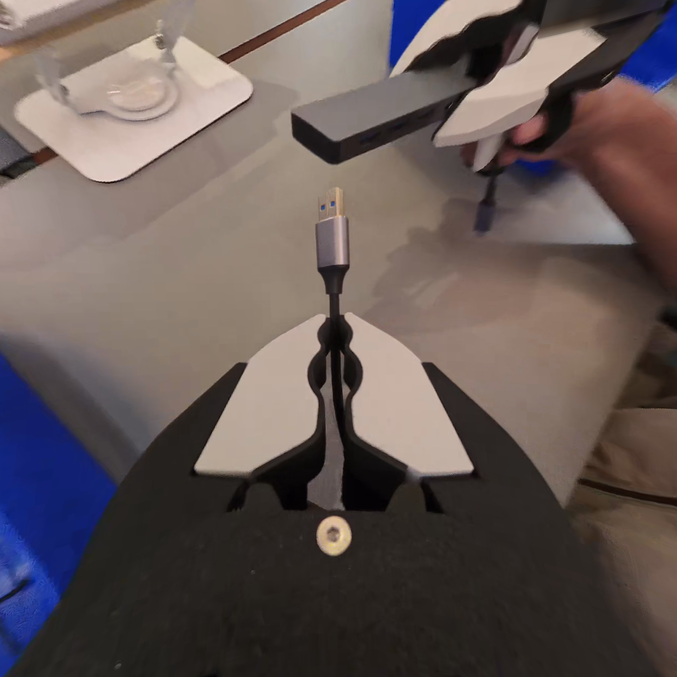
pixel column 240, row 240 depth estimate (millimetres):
285
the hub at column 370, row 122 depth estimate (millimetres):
124
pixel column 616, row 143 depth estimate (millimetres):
235
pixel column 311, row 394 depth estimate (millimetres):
83
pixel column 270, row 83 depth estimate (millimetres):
365
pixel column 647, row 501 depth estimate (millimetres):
230
